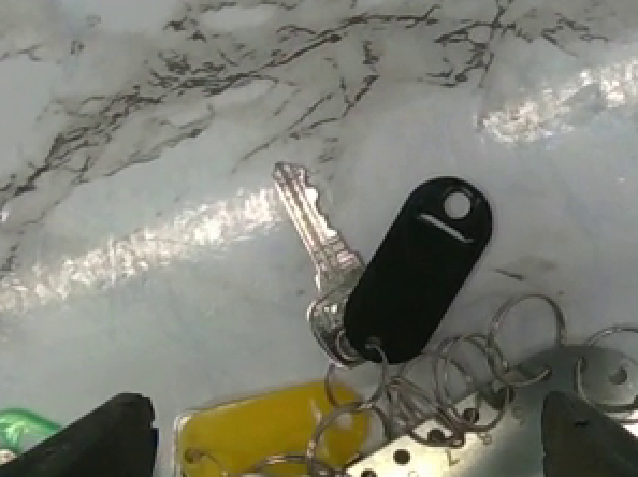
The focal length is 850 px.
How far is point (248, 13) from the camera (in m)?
0.204
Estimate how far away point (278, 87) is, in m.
0.206
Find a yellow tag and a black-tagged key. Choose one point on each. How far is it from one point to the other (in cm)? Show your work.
Yellow tag: at (226, 437), depth ≈ 21.7 cm
Black-tagged key: at (430, 248), depth ≈ 20.4 cm
Gap across the image ≈ 7.0 cm
Depth gap = 21.7 − 20.4 = 1.3 cm
Total distance = √(gap across the image² + depth gap²) = √(7.0² + 1.3²) = 7.1 cm
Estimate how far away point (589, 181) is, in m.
0.198
